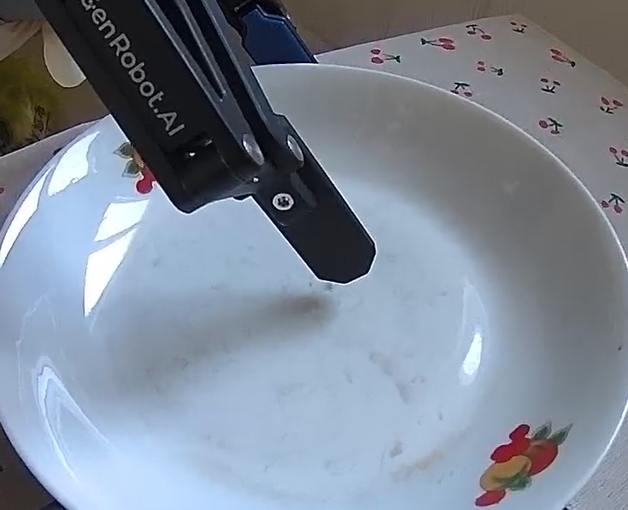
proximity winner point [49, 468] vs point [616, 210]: point [49, 468]
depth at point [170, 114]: 116 millimetres
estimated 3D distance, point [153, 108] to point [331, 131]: 119 millimetres
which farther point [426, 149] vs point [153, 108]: point [426, 149]
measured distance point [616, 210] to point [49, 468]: 223 millimetres
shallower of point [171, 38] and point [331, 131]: point [171, 38]
